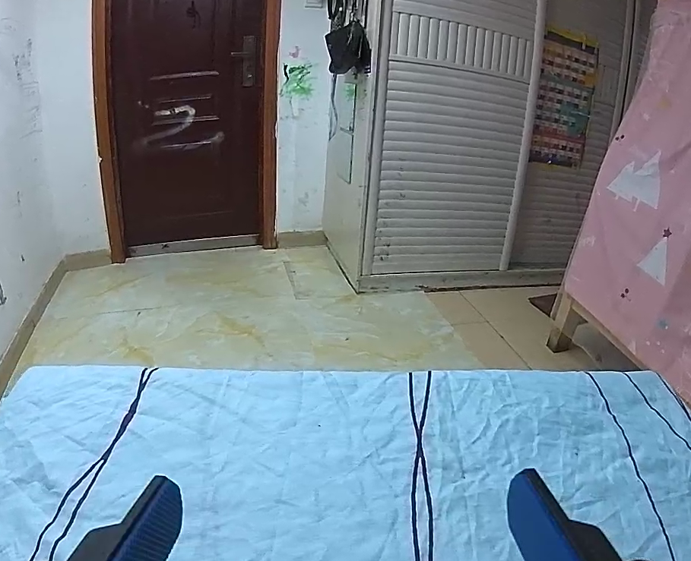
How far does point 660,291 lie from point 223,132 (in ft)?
6.710

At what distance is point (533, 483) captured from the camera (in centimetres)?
9.7

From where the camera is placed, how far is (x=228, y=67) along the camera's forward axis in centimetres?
211.0

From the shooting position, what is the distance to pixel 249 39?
6.798 ft

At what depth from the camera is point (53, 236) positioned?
2.078 metres

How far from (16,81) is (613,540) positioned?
2.304 m

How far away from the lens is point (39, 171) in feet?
6.173

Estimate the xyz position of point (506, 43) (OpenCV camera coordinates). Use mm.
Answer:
(676, -1043, 1741)

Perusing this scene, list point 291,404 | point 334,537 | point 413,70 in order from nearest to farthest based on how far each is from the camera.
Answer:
point 334,537 < point 291,404 < point 413,70

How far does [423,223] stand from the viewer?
2034mm

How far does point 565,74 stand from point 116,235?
236.4 centimetres

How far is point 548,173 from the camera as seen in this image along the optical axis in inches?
83.42

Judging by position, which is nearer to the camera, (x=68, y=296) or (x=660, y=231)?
(x=660, y=231)

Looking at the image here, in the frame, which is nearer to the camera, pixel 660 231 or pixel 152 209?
pixel 660 231

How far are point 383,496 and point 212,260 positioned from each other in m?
2.227

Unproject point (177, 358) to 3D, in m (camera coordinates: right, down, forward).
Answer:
(-0.605, 0.268, 1.586)

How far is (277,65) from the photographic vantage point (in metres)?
2.130

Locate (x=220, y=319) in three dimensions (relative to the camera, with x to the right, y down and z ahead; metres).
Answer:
(-0.505, 0.152, 1.835)

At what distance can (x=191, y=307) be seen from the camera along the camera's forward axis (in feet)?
6.283

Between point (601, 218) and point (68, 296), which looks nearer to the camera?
point (601, 218)

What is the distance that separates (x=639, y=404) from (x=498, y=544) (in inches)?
8.19

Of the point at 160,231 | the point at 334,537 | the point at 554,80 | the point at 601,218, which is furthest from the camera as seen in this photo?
the point at 160,231

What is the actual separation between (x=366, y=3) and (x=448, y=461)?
5.917 feet
